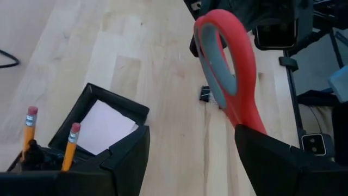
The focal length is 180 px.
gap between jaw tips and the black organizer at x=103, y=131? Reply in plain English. 210 mm from the fingertips.
